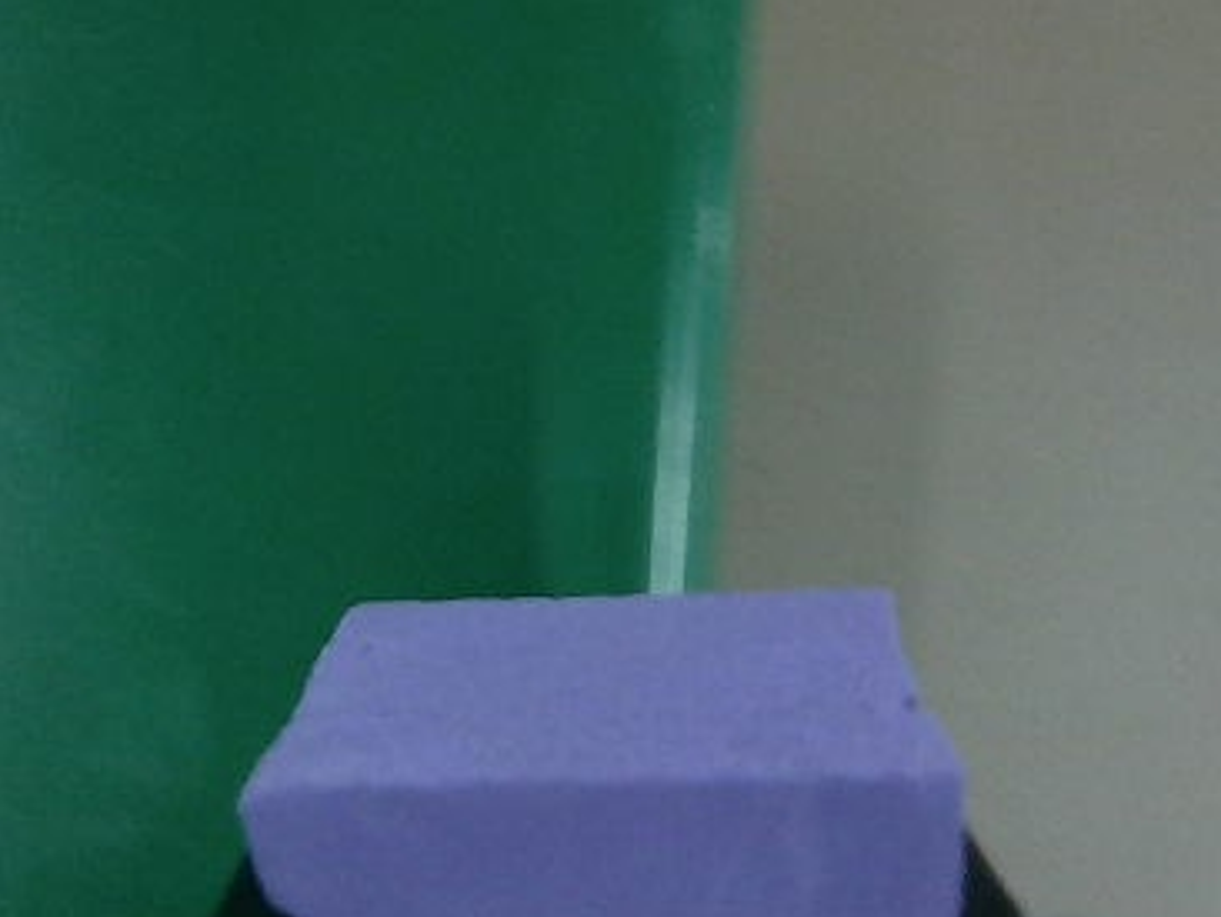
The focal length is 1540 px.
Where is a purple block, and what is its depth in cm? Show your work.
Position in the image: (582, 838)
Endpoints: (251, 840), (959, 840)
Size in pixels = 959 - 251 = 708 px
Actual size: about 5.5 cm
Distance from the camera = focal length * actual size / size in pixels = 1540 * 5.5 / 708 = 12.0 cm
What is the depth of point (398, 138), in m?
0.219
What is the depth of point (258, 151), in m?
0.219
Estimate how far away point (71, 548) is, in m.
0.220
